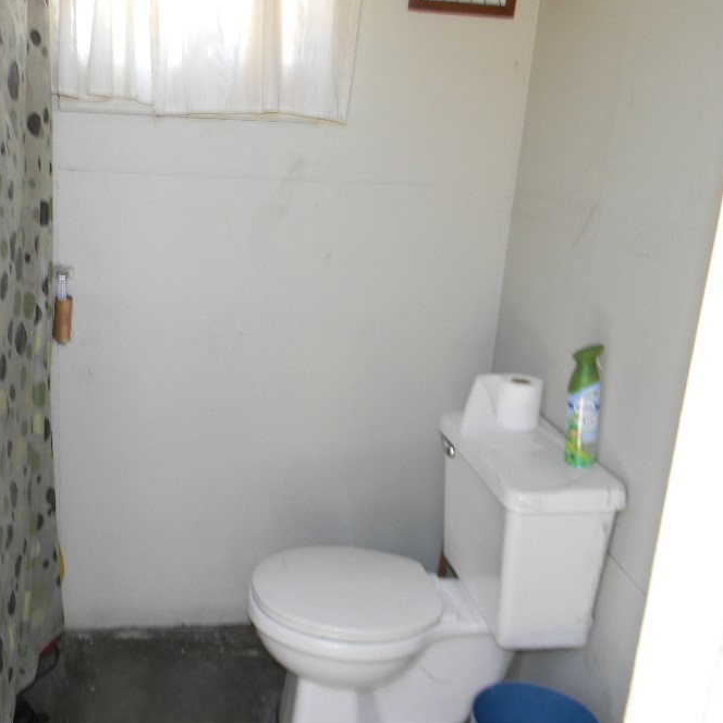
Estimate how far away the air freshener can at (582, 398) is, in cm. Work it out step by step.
Opposite edges: (588, 345), (580, 468)
Physical size ≈ 24.1 cm
Size in the image = √((588 − 580)² + (468 − 345)²) = 123 px
Focal length ≈ 900 px
Depth = focal length × physical size / size in the image = 900 × 24.1 / 123 = 176.3 cm
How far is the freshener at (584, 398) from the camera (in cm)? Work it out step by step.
Opposite edges: (587, 346), (580, 468)
Physical size ≈ 24.0 cm
Size in the image = √((587 − 580)² + (468 − 346)²) = 122 px
Depth = focal length × physical size / size in the image = 900 × 24.0 / 122 = 177.0 cm
